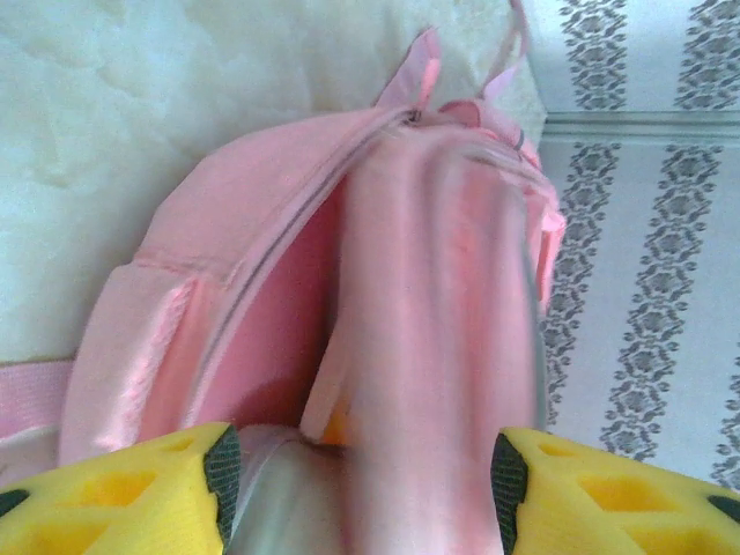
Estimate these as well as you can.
Relative to my gripper, is the main zip located at [289, 231] on the left or the right? -> left
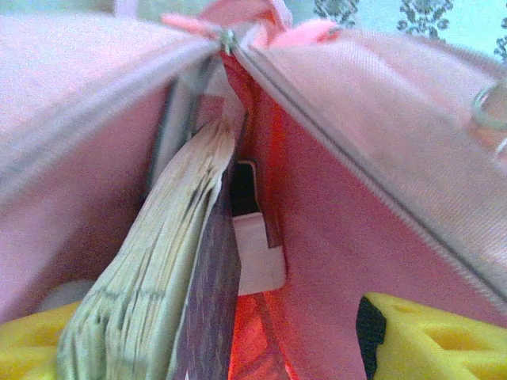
Relative to my gripper, is the thick dark-covered book located at [159, 277] on the left or the right? -> left
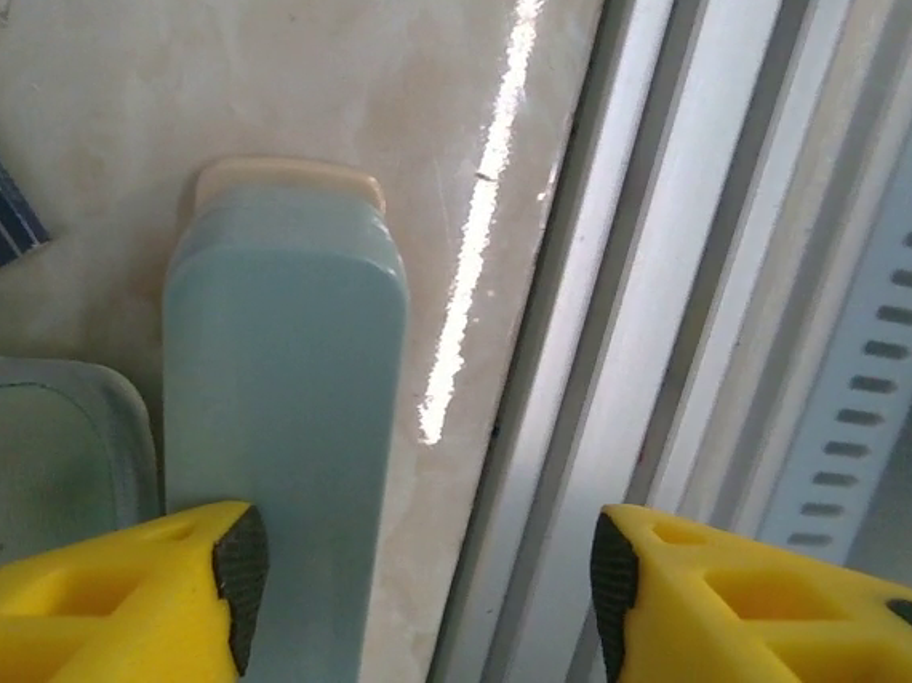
Relative to my gripper, is the pale blue-grey case located at [288, 397] on the left or the right? -> left
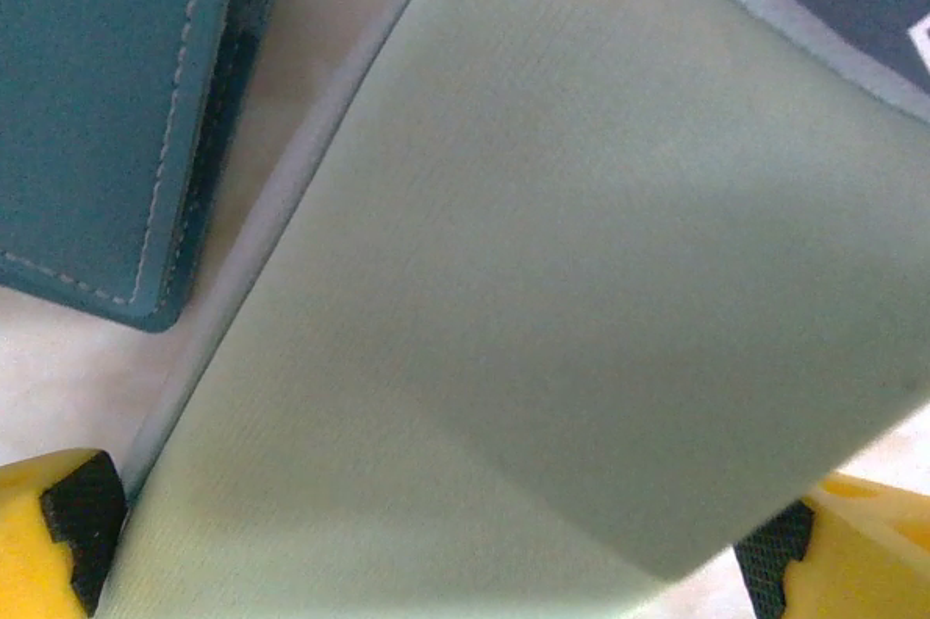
Relative to my gripper, is the teal case located at [72, 86] on the left or the right? -> left
